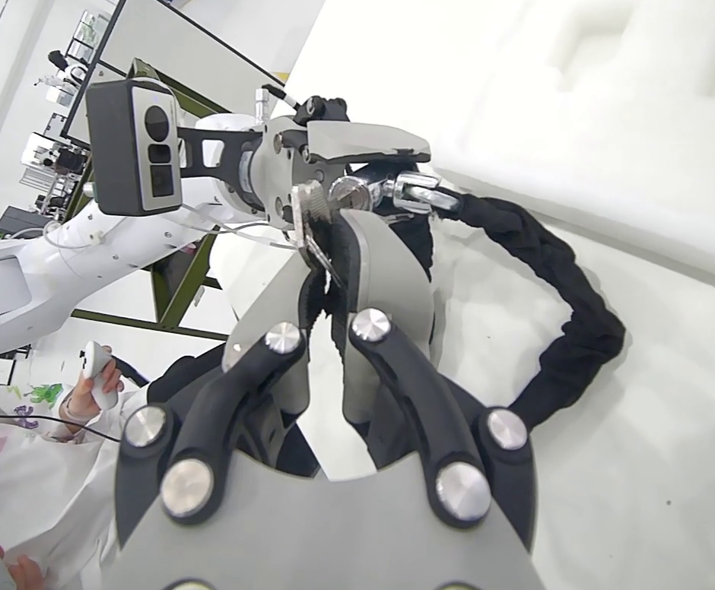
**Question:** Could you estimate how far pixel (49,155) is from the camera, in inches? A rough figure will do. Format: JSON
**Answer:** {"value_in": 170}

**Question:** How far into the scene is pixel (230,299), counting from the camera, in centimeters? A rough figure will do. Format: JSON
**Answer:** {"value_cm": 54}

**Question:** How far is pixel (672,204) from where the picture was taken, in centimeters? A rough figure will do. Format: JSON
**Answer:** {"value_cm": 17}

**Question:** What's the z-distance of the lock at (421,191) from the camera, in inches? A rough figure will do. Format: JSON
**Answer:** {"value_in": 6}

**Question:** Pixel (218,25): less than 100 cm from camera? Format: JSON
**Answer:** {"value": false}

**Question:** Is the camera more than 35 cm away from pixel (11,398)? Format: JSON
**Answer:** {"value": true}

